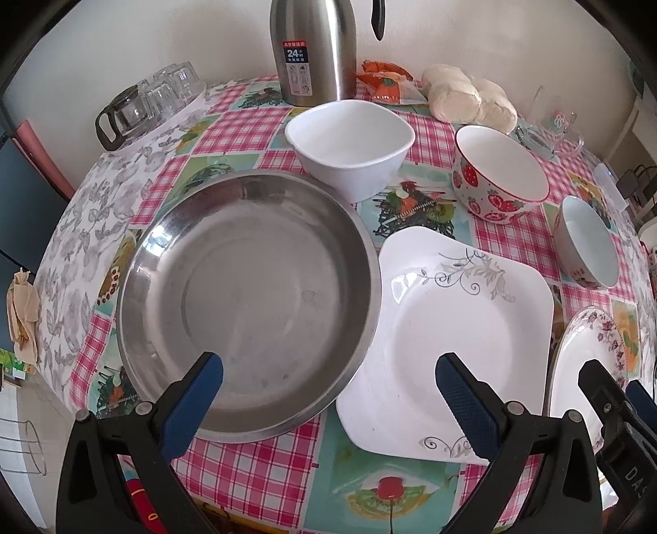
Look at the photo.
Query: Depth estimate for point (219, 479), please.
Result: 14.0 cm
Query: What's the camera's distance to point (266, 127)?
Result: 29.8 cm
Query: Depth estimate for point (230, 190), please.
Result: 22.8 cm
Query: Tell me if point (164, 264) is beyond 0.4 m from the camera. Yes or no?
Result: No
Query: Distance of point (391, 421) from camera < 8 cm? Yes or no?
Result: No
